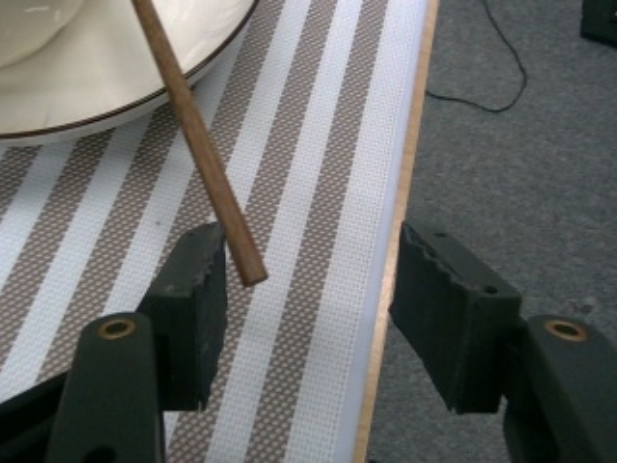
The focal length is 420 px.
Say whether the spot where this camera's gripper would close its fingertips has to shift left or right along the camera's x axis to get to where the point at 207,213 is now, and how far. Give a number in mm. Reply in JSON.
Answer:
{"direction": "left", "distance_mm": 36}

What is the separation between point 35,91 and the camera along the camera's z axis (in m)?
0.145

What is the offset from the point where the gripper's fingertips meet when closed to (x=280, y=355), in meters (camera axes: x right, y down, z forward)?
(-0.009, 0.034, 0.023)

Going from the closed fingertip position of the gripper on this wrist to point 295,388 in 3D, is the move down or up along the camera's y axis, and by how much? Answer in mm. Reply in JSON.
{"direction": "down", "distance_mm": 43}

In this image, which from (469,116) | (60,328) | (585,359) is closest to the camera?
(585,359)

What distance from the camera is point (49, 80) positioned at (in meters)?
0.147

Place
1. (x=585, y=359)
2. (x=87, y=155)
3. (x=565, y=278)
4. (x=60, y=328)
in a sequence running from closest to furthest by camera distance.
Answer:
(x=585, y=359)
(x=60, y=328)
(x=87, y=155)
(x=565, y=278)

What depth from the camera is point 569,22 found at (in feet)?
3.769

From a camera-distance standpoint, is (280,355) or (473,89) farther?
(473,89)

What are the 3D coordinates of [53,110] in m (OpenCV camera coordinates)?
(-0.091, -0.043, 0.141)

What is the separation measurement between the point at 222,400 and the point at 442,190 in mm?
867

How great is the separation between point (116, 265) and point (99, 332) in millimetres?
79

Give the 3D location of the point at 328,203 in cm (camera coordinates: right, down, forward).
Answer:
(0.7, -1.0, 15.6)

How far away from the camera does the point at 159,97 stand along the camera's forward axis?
5.01 inches

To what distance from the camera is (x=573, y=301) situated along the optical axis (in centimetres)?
88.5

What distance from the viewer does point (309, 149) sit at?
0.163m

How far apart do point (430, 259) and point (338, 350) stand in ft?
0.211

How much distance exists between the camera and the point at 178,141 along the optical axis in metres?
0.155

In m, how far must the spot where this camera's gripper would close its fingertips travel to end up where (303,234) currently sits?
0.038

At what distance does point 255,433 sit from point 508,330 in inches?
3.35

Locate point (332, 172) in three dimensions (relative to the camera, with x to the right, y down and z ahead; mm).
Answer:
(9, -22, 161)

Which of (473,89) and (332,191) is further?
(473,89)

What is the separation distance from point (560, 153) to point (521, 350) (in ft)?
3.587

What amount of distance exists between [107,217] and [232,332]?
6.0 cm

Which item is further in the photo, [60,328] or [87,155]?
[87,155]

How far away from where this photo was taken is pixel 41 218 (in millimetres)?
138

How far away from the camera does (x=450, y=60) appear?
3.433ft
